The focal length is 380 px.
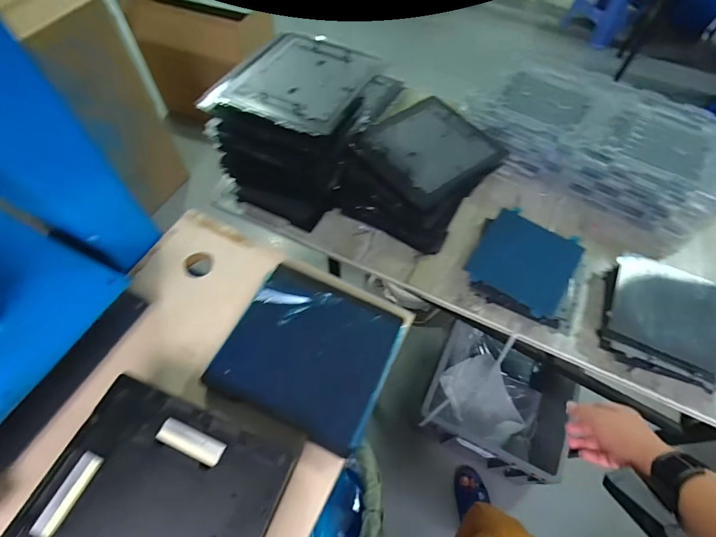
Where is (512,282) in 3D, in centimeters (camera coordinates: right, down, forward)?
(32.9, 3.0, 81.4)

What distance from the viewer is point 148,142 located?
185.6 centimetres

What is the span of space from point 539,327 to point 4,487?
3.063ft

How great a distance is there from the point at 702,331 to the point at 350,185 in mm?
742

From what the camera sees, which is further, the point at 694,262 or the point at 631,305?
the point at 694,262

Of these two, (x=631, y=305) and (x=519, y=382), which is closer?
(x=631, y=305)

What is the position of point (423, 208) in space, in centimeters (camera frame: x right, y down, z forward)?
(12.5, -11.3, 72.1)

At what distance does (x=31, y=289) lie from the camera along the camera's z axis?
2.062 ft

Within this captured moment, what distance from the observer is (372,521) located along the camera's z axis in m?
0.817

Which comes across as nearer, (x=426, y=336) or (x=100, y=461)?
(x=100, y=461)

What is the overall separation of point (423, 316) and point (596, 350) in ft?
3.027

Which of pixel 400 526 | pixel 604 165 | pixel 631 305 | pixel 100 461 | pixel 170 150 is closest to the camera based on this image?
pixel 100 461

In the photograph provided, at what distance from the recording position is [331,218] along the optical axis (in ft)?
2.892

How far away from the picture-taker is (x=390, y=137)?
2.728 ft

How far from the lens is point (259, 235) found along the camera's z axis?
88.0 cm

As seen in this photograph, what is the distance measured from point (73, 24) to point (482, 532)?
1.929 m

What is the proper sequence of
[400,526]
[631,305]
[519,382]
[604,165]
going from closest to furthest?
[631,305]
[604,165]
[400,526]
[519,382]

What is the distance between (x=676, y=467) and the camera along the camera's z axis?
429mm

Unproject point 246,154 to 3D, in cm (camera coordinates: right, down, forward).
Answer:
(-24.2, -24.7, 82.2)

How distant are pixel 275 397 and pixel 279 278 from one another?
0.211m

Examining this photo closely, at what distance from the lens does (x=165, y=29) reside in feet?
6.443

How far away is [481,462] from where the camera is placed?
1341 millimetres

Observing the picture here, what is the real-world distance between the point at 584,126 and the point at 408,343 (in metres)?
0.904
